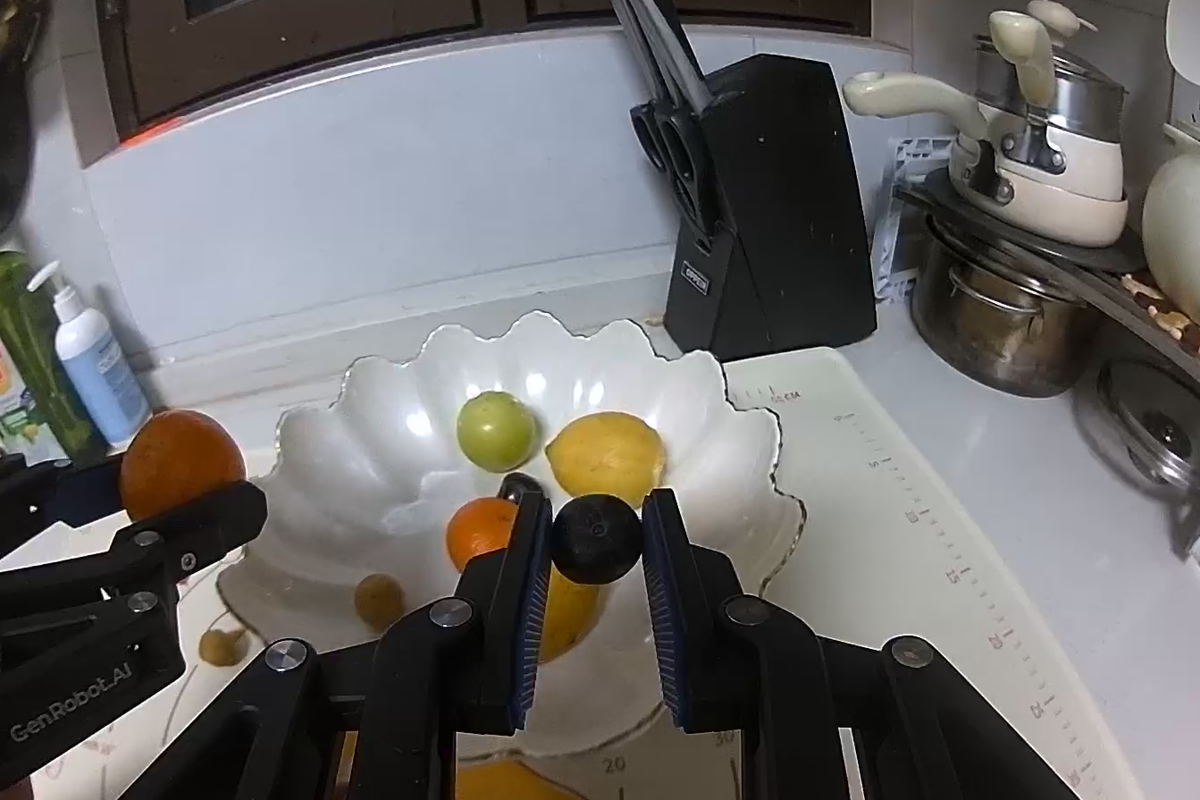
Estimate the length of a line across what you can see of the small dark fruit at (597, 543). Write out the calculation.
Real size ~ 2.0 cm
Edge pixels: (597, 494), (597, 585)
Size in the image = 585 - 494 = 91 px
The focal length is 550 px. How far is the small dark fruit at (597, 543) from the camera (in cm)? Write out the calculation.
Distance from the camera = focal length * real size / size in the image = 550 * 2.0 / 91 = 12.1 cm
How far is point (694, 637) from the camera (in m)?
0.073
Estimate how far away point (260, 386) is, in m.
0.441
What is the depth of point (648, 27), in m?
0.272
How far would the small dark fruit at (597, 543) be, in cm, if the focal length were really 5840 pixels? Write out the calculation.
Distance from the camera = focal length * real size / size in the image = 5840 * 2.0 / 91 = 128.4 cm
